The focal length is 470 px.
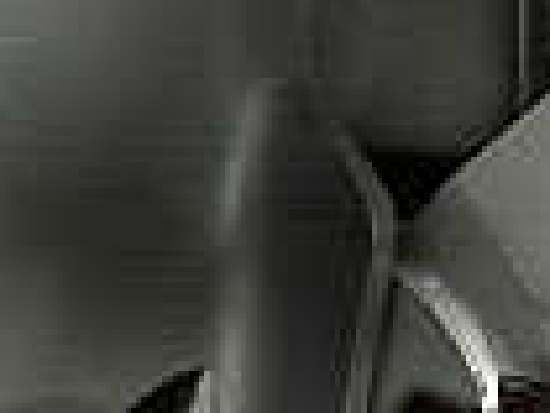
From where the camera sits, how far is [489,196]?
145 mm

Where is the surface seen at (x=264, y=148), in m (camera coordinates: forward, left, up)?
(0.169, 0.004, 0.021)

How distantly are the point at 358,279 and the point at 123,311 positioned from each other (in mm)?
79

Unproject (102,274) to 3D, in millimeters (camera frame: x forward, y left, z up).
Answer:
(149, 55, -22)

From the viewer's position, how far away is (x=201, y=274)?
168 mm

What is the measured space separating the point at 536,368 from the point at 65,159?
0.152m

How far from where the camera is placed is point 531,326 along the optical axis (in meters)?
0.139

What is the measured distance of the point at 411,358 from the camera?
0.164 m

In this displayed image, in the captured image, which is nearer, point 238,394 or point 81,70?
point 81,70

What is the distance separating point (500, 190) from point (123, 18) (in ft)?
0.413

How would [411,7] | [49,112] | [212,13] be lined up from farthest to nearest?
[411,7], [212,13], [49,112]

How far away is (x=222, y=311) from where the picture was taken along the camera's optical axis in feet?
0.571

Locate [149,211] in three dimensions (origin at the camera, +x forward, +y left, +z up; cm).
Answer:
(15.5, 4.2, -0.2)

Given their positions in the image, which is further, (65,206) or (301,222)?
(301,222)

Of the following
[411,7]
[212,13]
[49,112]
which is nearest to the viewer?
[49,112]

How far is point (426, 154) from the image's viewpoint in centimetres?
26.8

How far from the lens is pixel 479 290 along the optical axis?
0.486ft

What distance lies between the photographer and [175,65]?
0.153 metres

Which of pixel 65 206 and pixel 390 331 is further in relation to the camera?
pixel 390 331

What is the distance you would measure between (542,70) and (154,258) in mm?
270

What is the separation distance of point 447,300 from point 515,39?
0.217 meters

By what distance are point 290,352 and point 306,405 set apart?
21 millimetres

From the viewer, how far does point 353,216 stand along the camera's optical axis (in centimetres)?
15.6
